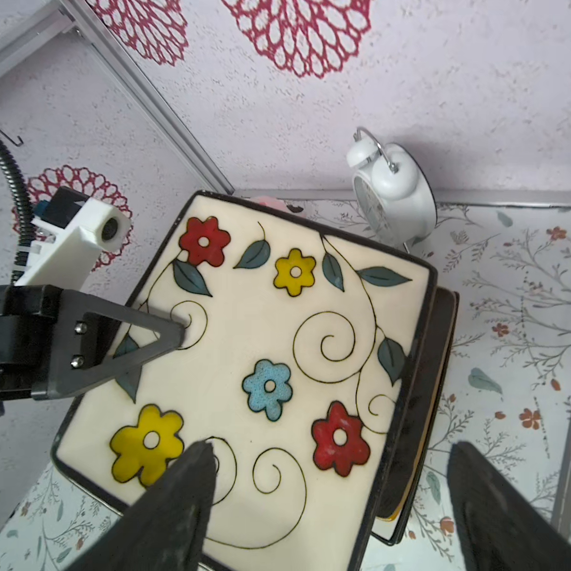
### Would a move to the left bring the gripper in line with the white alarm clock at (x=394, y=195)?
No.

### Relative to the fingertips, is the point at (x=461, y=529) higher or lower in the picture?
Lower.

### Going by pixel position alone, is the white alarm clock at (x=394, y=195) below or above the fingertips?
Above.

